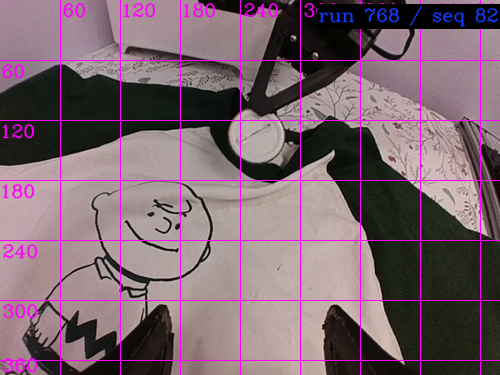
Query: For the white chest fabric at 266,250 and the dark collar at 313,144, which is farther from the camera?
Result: the dark collar
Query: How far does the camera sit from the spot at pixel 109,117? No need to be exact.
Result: 27 cm
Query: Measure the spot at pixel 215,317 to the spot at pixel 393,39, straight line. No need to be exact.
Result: 56 cm
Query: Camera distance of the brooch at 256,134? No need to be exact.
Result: 20 cm
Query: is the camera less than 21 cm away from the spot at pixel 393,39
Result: no
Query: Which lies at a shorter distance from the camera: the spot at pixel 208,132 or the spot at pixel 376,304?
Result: the spot at pixel 376,304
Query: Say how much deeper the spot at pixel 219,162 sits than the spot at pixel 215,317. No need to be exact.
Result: 9 cm
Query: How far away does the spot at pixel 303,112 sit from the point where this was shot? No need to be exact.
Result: 34 cm
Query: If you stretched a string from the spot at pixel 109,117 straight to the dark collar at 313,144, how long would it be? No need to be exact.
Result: 23 cm
